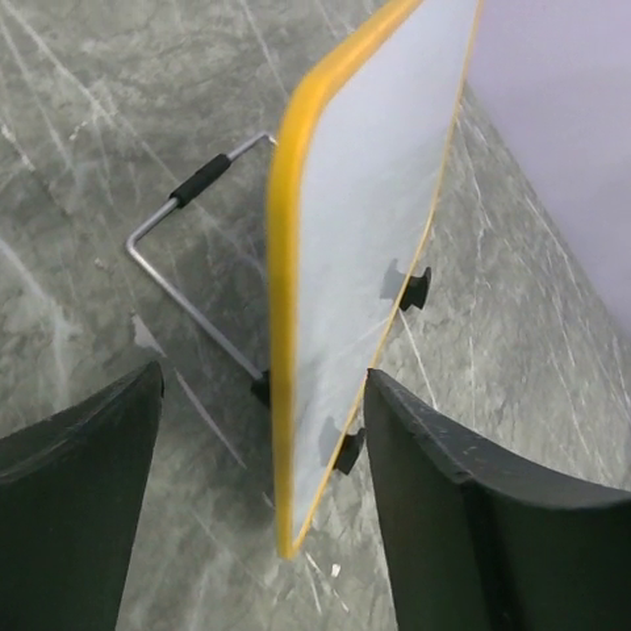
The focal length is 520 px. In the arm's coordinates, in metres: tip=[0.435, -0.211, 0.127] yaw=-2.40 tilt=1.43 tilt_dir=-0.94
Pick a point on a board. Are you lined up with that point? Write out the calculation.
Board: at (370, 118)
Where the gripper would land if lowered vertically: (261, 379)
Error right in the image: about -0.003 m
Error up in the image: about 0.056 m
Image right, in the arm's axes = (cos(yaw), sin(yaw)) = (cos(-2.40), sin(-2.40)) = (-0.737, -0.675)
Image up, in the arm's axes = (-sin(yaw), cos(yaw)) = (0.675, -0.737)
Move = error right * image right + error up * image up = -0.003 * (-0.737, -0.675) + 0.056 * (0.675, -0.737) = (0.040, -0.039) m
Goal = tip + move = (0.435, -0.211) + (0.040, -0.039) = (0.475, -0.250) m
Distance to move = sqrt(0.040^2 + (-0.039)^2) = 0.056 m
Lined up (within 0.02 m)? 0.056 >= 0.02, so no
